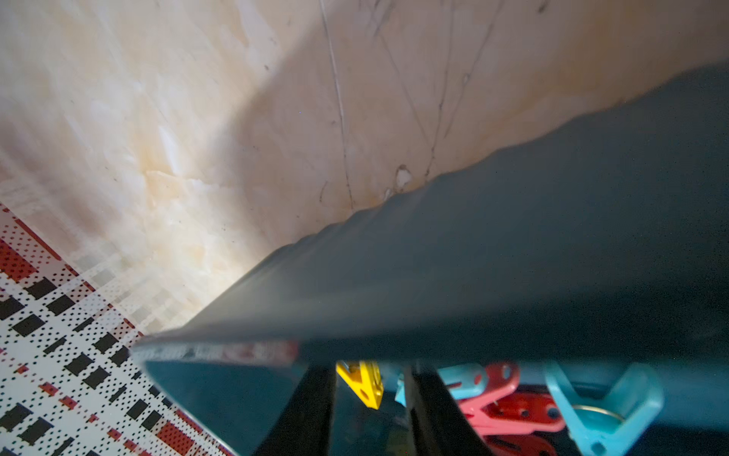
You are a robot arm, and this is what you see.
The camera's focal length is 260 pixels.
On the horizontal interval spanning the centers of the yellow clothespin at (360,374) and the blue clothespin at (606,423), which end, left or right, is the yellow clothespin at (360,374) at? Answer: left
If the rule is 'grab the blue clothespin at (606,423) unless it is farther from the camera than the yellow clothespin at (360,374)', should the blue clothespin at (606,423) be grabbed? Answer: yes
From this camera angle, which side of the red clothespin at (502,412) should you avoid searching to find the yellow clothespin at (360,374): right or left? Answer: right
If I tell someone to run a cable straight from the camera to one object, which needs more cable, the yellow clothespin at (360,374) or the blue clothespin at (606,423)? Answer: the yellow clothespin
